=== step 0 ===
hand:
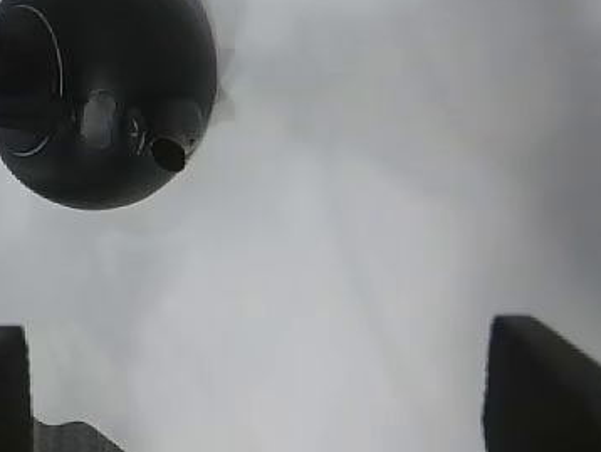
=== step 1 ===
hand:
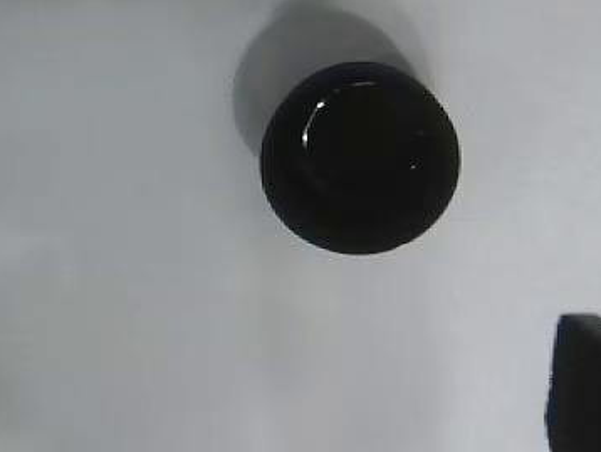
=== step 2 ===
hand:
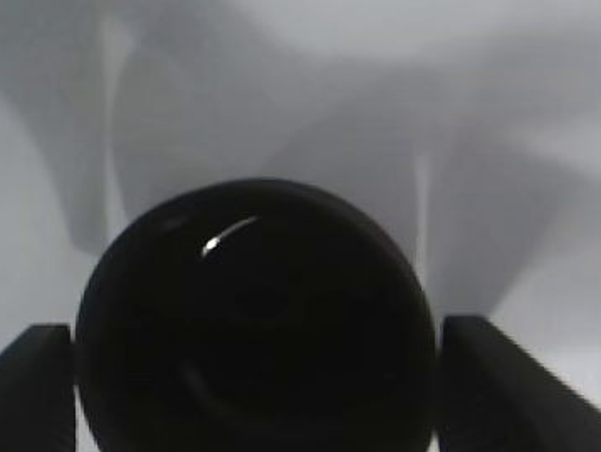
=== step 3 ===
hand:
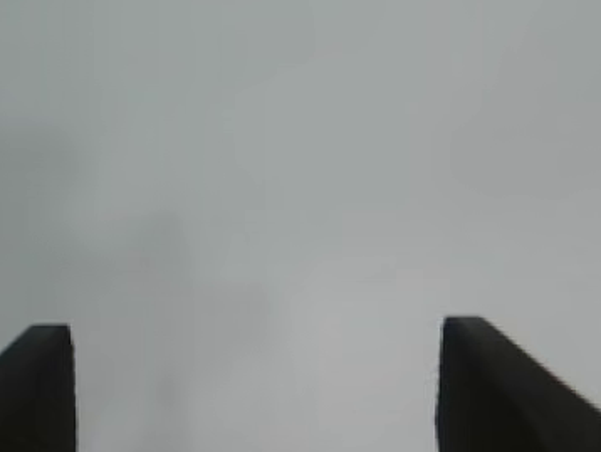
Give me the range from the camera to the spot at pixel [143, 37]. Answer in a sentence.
I'd say 44.9 centimeters.

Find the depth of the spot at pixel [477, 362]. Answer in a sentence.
I'd estimate 10.5 centimeters.

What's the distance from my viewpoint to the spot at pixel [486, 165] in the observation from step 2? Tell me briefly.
14.4 centimeters from the camera.

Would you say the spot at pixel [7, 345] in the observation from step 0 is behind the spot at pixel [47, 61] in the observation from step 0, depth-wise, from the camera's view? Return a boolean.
false

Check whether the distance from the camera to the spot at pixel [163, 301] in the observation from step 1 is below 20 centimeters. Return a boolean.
false

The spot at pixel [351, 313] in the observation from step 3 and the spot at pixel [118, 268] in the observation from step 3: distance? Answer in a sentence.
That's roughly 10.7 centimeters.

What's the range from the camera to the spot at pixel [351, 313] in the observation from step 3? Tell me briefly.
Around 37.0 centimeters.

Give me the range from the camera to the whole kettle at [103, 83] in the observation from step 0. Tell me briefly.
Approximately 37.7 centimeters.

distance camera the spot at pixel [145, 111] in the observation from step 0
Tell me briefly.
About 38.1 centimeters from the camera.

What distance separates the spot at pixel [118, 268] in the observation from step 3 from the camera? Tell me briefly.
38.2 centimeters from the camera.

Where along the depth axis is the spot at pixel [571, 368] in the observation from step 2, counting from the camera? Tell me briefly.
14.6 centimeters from the camera.

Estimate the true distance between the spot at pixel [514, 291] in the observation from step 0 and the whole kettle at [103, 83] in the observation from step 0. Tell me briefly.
Just about 19.9 centimeters.

